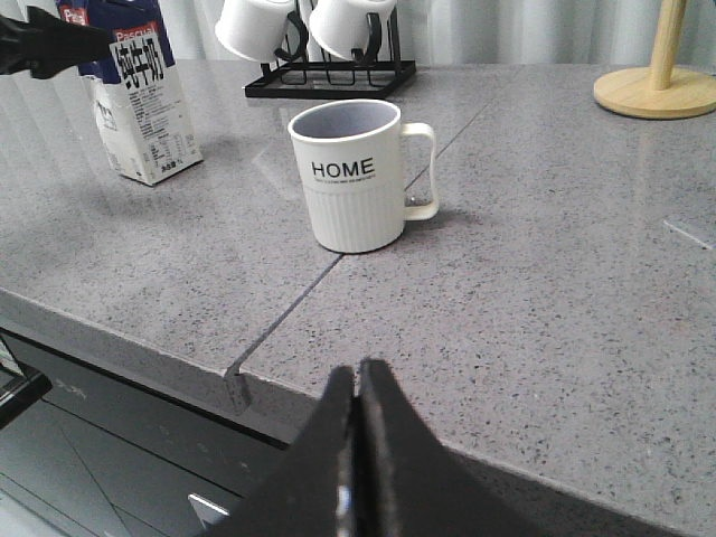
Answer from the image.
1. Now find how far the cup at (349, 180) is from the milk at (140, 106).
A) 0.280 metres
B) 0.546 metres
A) 0.280 metres
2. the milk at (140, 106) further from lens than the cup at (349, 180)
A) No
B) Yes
B) Yes
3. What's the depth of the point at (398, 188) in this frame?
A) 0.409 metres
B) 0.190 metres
A) 0.409 metres
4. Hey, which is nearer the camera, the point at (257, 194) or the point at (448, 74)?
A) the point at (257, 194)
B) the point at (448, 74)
A) the point at (257, 194)
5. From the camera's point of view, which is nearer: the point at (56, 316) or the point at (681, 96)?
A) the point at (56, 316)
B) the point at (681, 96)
A) the point at (56, 316)
